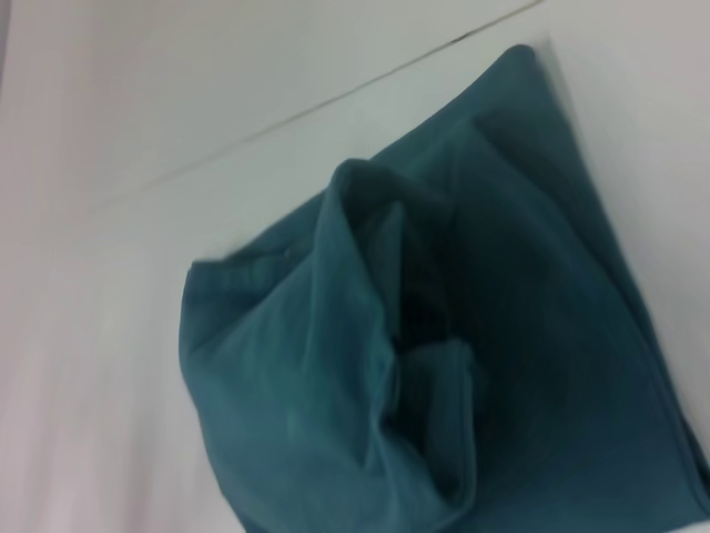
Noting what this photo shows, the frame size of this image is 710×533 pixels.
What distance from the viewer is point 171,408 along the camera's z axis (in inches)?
20.18

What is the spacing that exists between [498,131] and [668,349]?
141mm

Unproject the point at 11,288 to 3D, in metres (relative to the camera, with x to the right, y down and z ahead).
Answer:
(-0.391, 0.021, 0.757)

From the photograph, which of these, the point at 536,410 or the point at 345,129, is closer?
the point at 536,410

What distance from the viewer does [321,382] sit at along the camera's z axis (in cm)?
26.4

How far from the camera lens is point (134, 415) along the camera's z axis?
21.42 inches

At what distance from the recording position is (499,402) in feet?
1.039

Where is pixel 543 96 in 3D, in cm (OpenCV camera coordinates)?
(9.3, -8.8, 34.5)

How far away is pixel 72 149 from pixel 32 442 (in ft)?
0.993

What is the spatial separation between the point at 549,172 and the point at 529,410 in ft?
0.379

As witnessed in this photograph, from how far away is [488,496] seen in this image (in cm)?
31.4

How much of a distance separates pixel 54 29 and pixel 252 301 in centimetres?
58.4

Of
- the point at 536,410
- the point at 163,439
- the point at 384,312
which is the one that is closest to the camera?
the point at 384,312

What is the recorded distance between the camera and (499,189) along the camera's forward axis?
1.104 feet

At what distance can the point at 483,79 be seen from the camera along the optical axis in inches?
14.63

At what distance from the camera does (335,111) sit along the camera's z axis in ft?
1.488

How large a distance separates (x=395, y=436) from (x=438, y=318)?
10.1 cm

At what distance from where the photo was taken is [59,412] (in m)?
0.628

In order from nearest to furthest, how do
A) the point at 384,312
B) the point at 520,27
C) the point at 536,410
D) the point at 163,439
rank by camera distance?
the point at 384,312, the point at 536,410, the point at 520,27, the point at 163,439

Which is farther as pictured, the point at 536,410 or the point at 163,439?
the point at 163,439

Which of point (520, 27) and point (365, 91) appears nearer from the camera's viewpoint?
point (520, 27)

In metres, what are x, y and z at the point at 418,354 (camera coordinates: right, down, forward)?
(0.022, 0.033, 0.259)

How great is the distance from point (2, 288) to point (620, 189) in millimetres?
705
